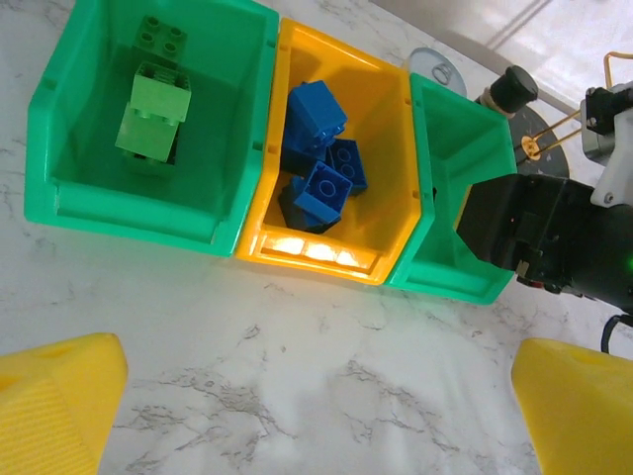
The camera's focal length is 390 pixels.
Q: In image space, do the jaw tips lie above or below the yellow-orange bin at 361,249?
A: below
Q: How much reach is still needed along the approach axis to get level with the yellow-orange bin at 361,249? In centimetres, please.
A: 17.8 centimetres
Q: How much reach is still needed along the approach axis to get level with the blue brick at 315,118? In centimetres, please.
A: 22.2 centimetres
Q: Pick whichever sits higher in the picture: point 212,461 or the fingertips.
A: the fingertips
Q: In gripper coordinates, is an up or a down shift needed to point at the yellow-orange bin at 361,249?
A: down
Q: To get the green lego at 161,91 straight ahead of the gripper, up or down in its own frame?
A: up
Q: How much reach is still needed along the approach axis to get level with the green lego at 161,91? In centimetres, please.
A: 16.5 centimetres
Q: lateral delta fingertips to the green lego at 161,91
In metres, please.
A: 0.093 metres left
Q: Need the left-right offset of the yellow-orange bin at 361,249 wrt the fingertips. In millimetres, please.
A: 30 millimetres right
